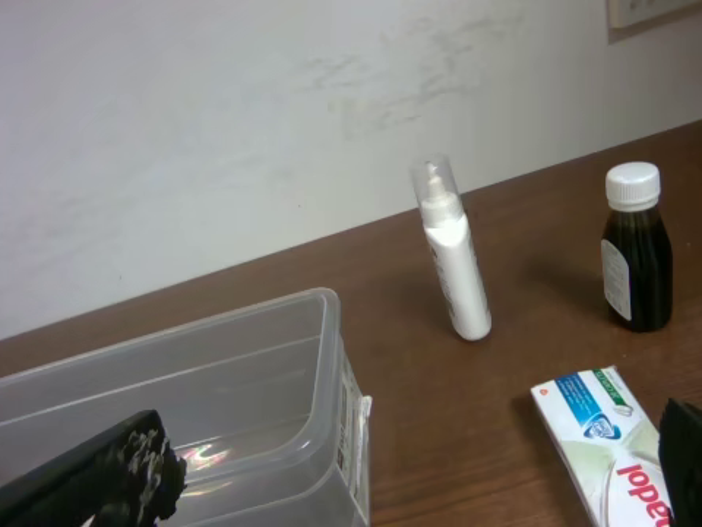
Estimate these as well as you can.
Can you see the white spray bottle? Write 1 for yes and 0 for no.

1

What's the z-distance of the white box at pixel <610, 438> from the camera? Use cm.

Roughly 22.6 centimetres.

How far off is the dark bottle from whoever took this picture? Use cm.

Roughly 28.9 centimetres.

